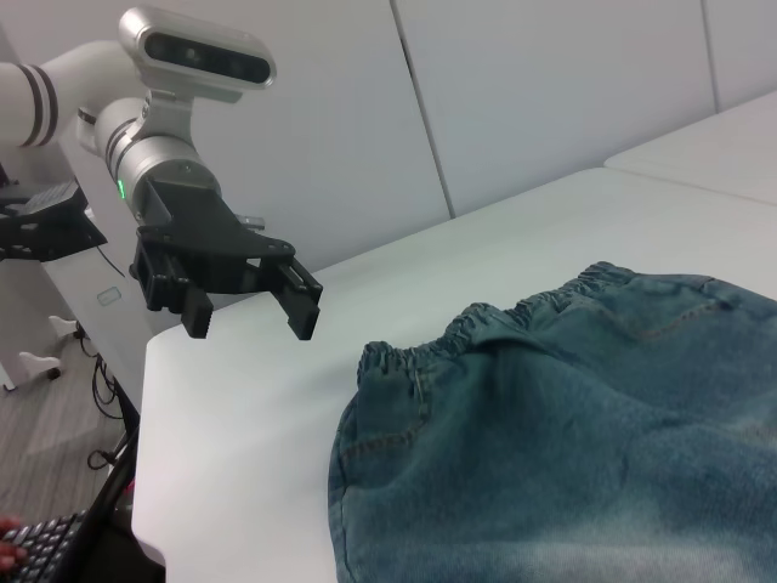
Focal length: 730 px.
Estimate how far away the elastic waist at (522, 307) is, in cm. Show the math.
True span ≈ 24.1 cm
Opposite edges: (358, 370), (625, 269)
Span in pixels = sqrt((625 - 358)^2 + (370 - 269)^2) = 285 px
Distance from the camera = focal length * true span / span in pixels = 730 * 24.1 / 285 = 61.7 cm
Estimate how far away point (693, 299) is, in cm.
54.9
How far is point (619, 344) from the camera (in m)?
0.535
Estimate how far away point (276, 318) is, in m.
0.792
